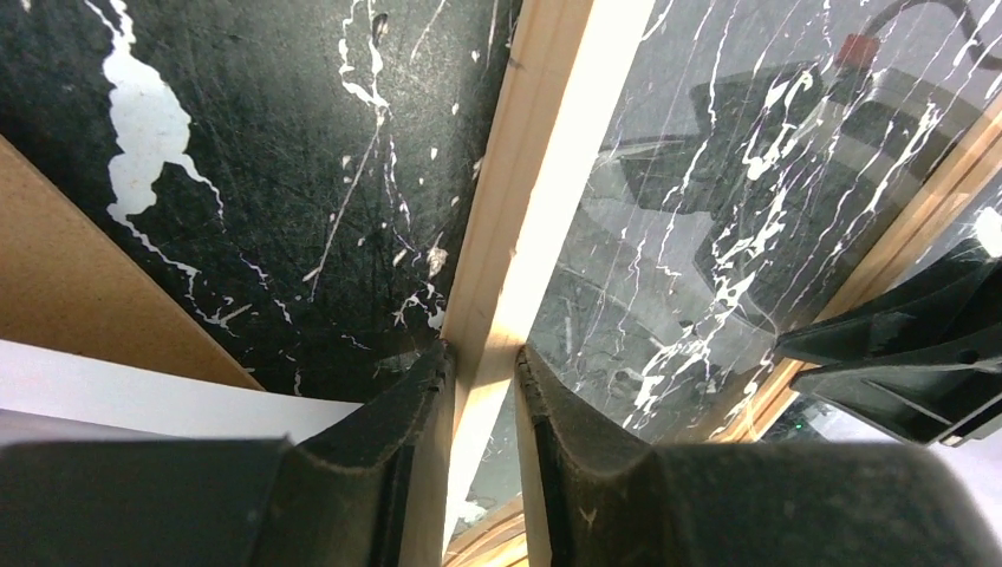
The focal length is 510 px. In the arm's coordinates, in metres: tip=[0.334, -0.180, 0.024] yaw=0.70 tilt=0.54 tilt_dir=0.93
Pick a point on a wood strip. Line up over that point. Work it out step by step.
Wood strip: at (576, 44)
Going straight down, the gripper lands at: (483, 349)
Error right in the image ≈ 0.020 m
Error up in the image ≈ 0.083 m
Image right, in the arm's axes = (cos(yaw), sin(yaw)) = (cos(0.70), sin(0.70)) = (0.765, 0.644)
Image up, in the arm's axes = (-sin(yaw), cos(yaw)) = (-0.644, 0.765)
Move = error right · image right + error up · image up = 0.020 · (0.765, 0.644) + 0.083 · (-0.644, 0.765) = (-0.038, 0.076) m
Target = tip + move = (0.334, -0.180) + (-0.038, 0.076) = (0.296, -0.104) m
Length of the move = √((-0.038)² + 0.076²) = 0.085 m
Lined up already (within 0.02 m)? 0.085 ≥ 0.02, so no
